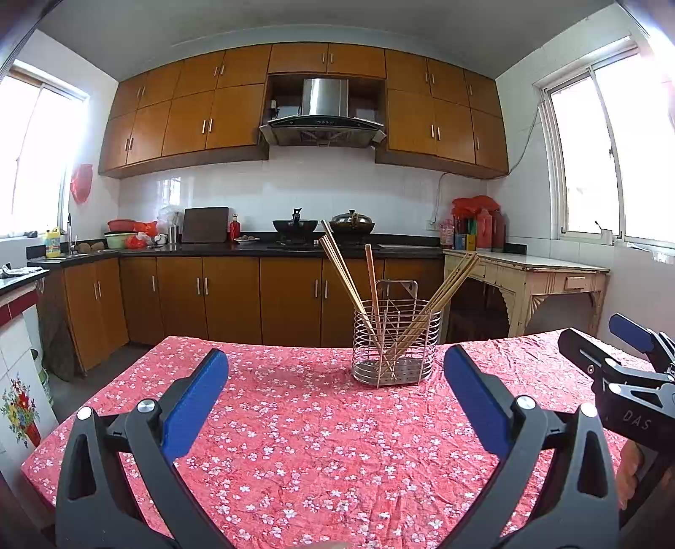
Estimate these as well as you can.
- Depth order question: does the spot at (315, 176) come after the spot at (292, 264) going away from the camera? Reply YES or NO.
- YES
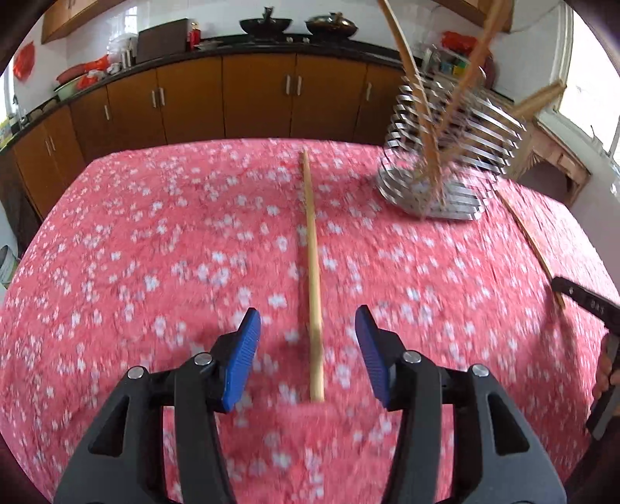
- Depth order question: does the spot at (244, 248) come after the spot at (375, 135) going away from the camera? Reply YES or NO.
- NO
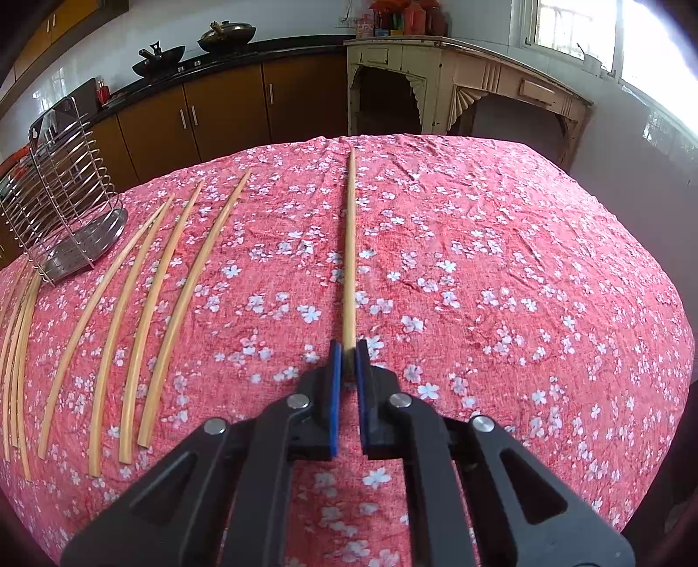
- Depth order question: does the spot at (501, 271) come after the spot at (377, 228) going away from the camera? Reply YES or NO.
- NO
